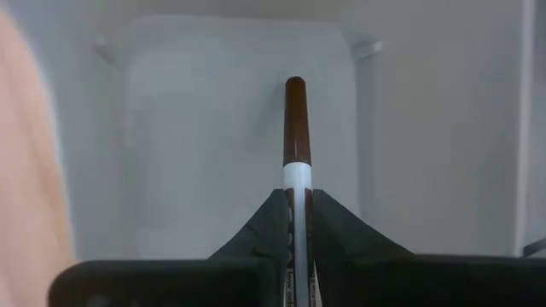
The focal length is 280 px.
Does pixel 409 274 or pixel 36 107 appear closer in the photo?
pixel 409 274

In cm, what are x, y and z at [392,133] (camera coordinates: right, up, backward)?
(7.2, 1.3, -16.3)

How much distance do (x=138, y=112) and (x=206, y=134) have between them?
32 mm

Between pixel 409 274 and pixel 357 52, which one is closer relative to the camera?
pixel 409 274

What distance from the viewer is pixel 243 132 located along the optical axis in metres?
0.144

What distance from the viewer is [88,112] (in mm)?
122

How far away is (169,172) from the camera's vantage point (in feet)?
0.442

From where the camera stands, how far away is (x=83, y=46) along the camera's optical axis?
0.392ft

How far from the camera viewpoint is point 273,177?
5.91 inches

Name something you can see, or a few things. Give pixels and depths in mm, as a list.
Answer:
- dark maroon cap [296,128]: 113 mm

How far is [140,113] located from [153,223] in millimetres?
53

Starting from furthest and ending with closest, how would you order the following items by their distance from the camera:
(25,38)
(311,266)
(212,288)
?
(25,38) > (311,266) > (212,288)

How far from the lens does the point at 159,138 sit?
13.2cm

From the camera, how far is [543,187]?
23.0 centimetres

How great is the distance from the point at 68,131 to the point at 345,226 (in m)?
0.121

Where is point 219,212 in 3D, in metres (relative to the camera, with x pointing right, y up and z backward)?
(-0.027, -0.030, -0.144)

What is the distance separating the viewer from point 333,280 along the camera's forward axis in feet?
0.241

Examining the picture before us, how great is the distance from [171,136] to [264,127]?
0.046 m
